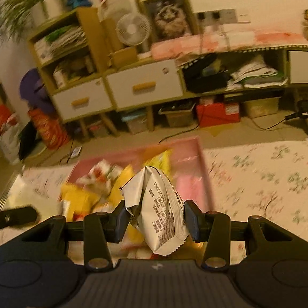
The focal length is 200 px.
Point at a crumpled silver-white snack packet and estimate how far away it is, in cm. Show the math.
Position in the image: (155, 207)
Edge pixels: (135, 175), (180, 246)
Size in the image = sqrt((180 - 135)**2 + (246 - 175)**2) = 84 px
Real size ~ 5.6 cm
Depth = focal length * real size / size in the image = 200 * 5.6 / 84 = 13.3 cm
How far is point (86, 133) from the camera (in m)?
1.242
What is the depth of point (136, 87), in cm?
96.5
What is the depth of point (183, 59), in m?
0.839
